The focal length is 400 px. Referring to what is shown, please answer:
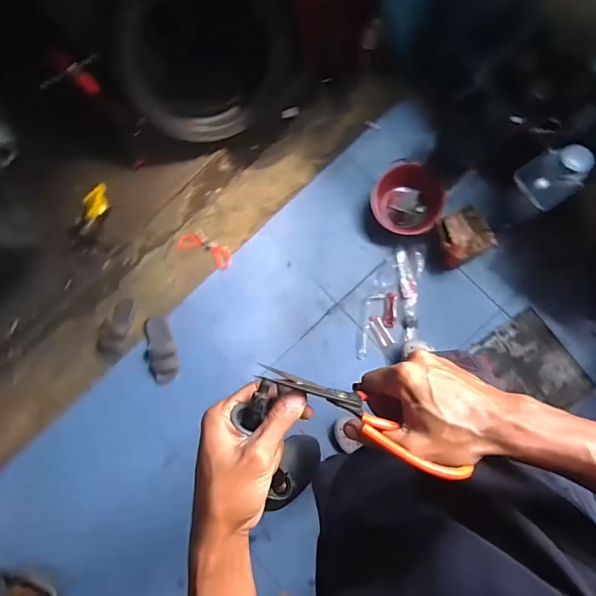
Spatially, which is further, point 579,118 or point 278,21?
point 278,21

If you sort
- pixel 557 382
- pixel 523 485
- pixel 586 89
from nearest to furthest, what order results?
pixel 523 485, pixel 586 89, pixel 557 382

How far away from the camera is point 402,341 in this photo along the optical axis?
1.463 metres

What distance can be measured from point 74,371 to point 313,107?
1443mm

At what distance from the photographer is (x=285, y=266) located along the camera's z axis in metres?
1.555

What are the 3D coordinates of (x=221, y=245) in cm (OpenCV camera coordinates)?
(-29.1, -19.9, 154.6)

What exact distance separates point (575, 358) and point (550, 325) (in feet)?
0.470

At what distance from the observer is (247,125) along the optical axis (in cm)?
159.5

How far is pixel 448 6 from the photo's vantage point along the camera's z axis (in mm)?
1197

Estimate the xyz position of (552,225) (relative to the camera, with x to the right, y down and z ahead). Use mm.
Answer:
(864, -246, 1371)

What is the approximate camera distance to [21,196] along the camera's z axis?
1.465 m

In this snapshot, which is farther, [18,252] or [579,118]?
[18,252]

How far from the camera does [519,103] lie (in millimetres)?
1278

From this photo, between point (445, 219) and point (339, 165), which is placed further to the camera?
point (339, 165)

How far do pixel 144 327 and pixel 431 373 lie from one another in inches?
55.05

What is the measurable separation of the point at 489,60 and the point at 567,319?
0.923 metres

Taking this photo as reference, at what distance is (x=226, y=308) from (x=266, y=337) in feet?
0.625

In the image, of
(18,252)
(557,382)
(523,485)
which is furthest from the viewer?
(18,252)

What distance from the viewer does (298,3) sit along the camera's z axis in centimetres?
135.6

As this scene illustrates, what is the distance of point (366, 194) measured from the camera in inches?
58.59

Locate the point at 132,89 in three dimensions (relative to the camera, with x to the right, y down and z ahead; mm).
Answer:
(-572, -722, 1399)

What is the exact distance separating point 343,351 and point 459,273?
19.83 inches

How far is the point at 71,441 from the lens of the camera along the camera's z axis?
1676 mm
